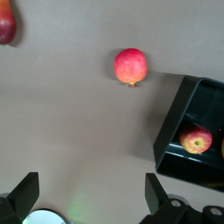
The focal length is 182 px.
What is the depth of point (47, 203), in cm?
63.7
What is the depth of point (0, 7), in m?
0.38
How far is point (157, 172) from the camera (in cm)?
43.1
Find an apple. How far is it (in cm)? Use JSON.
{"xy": [195, 139], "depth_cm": 43.0}
